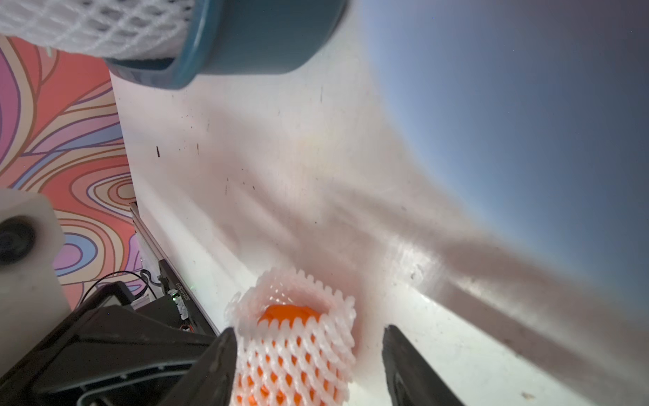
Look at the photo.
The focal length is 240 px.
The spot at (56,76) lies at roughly 0.390 m from the camera.
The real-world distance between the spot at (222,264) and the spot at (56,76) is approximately 0.471 m.
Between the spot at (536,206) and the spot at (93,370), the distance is 0.193 m.
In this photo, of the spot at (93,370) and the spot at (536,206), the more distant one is the spot at (93,370).
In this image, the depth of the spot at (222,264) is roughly 0.256 m.
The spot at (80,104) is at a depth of 0.425 m.
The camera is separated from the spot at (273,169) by 0.156 m.
